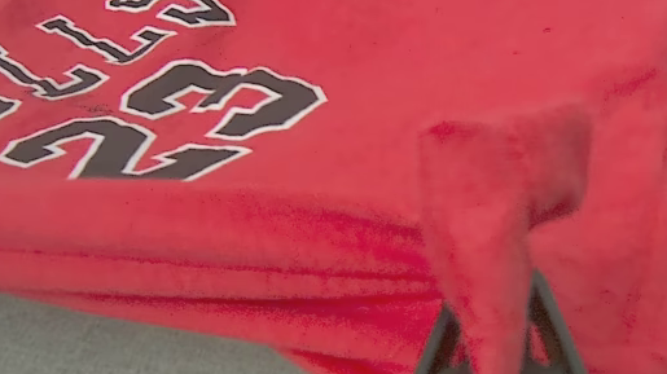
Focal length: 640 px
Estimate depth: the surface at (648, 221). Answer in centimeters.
The estimated depth of the surface at (648, 221) from the camera is 16cm.
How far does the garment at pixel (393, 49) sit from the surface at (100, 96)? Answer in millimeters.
Measured point to point, the surface at (100, 96) and the garment at pixel (393, 49) are 117mm apart.
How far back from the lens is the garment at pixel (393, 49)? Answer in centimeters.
Measured from the camera, the garment at pixel (393, 49) is 26cm away.
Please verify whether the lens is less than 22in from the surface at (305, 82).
yes
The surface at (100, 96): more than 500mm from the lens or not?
no
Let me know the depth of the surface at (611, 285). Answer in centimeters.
The distance between the lens and the surface at (611, 285) is 15cm.
